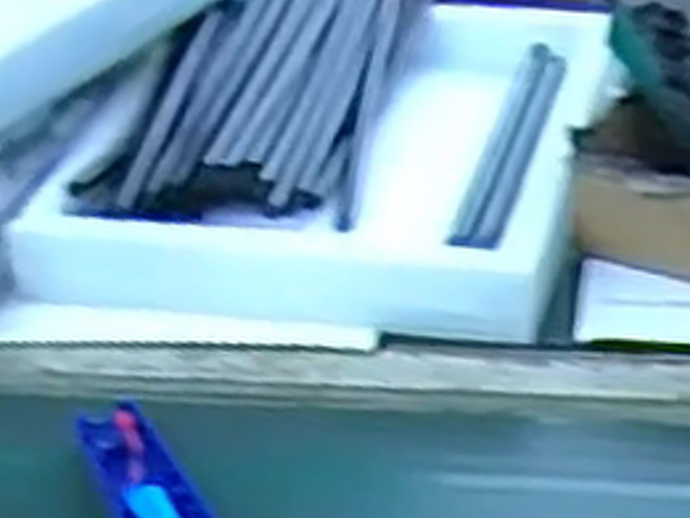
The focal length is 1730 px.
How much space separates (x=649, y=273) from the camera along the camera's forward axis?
0.908 meters

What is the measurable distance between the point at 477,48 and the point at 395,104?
0.112 metres

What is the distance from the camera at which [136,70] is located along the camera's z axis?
3.600 feet

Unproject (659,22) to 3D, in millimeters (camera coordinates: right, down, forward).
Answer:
(177, -133, 975)

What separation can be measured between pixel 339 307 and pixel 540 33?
1.155ft

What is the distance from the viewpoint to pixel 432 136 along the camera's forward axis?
3.364ft

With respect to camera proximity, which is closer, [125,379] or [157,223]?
[125,379]

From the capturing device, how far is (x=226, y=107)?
1052 millimetres

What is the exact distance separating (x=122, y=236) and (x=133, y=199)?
2.2 cm

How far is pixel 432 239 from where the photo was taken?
3.083 feet

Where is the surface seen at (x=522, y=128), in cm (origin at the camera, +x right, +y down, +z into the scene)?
(10.5, -7.7, 102.3)

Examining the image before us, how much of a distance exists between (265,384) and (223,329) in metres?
0.064

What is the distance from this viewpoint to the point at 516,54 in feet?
3.757

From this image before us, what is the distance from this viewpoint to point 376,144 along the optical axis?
39.93 inches

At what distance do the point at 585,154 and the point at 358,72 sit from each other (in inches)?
8.35

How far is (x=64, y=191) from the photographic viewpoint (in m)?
0.977

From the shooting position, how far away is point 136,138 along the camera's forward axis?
101.7 cm

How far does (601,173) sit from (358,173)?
151mm

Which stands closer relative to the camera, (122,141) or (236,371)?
(236,371)

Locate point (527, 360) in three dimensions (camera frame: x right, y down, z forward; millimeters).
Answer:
(92, 51, 871)

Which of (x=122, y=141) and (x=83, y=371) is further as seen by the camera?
(x=122, y=141)
